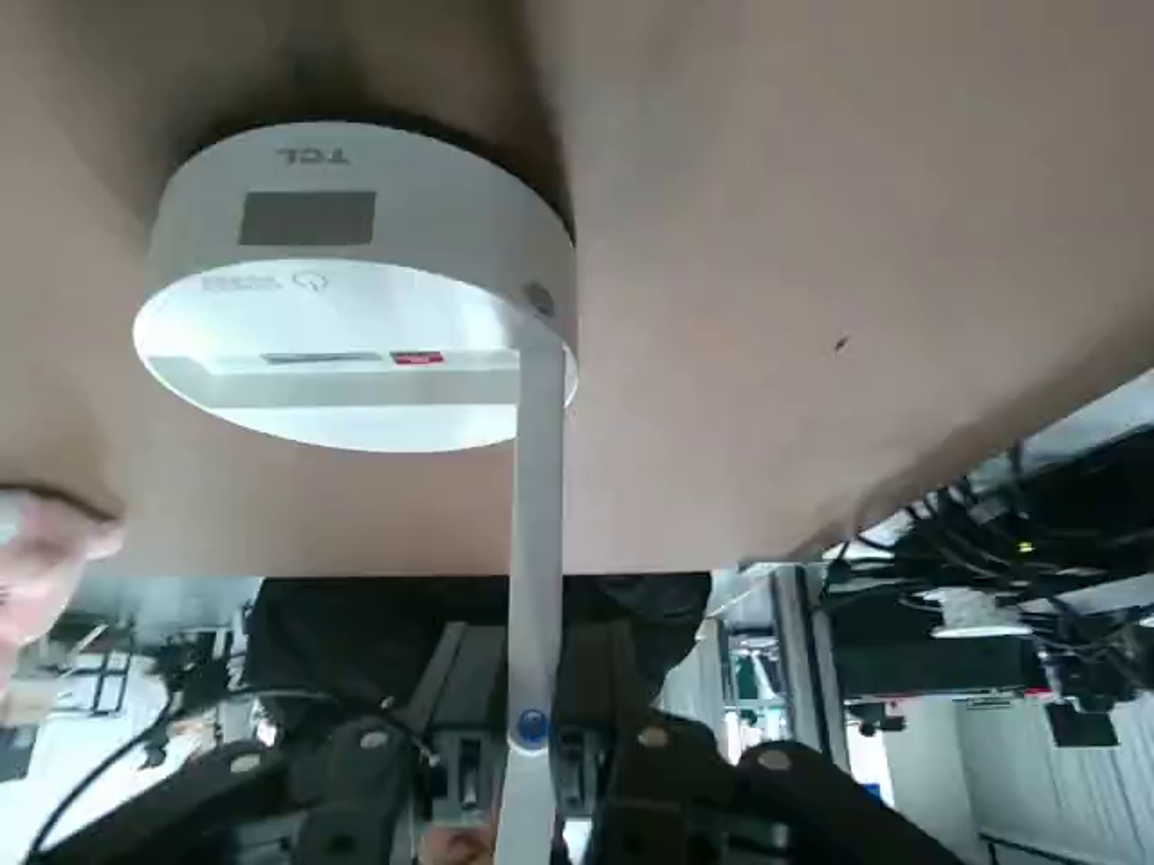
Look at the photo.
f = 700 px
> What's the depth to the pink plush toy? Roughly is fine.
approx. 376 mm
